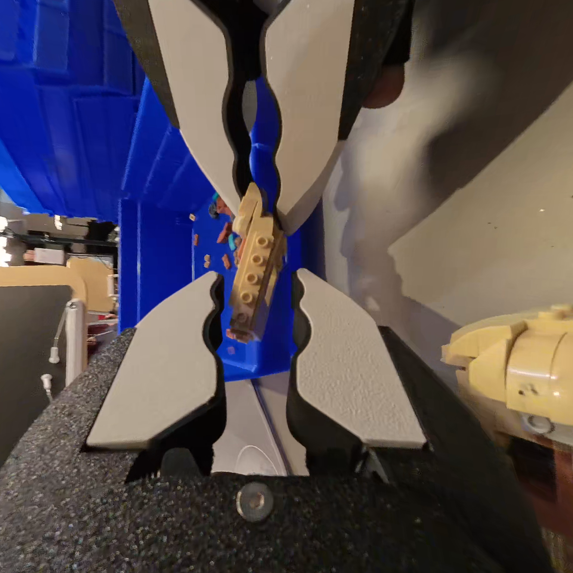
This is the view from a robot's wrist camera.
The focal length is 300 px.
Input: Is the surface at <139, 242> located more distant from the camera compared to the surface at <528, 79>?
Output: yep
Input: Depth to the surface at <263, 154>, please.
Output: 19.1 cm
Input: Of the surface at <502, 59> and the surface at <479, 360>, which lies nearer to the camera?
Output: the surface at <479, 360>
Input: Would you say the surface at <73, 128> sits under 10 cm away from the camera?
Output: nope
